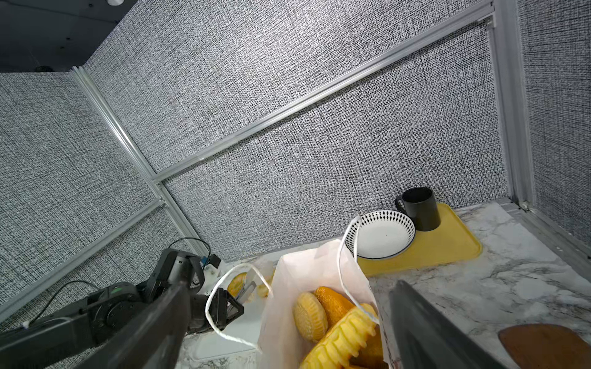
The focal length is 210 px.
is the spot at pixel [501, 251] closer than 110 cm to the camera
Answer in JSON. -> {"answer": true}
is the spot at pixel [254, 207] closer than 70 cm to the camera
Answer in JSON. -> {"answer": false}
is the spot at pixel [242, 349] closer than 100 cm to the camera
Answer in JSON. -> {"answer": true}
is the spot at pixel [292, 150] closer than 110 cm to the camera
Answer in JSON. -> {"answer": true}
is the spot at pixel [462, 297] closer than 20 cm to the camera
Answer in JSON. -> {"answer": false}
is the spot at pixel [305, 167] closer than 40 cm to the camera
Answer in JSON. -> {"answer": false}
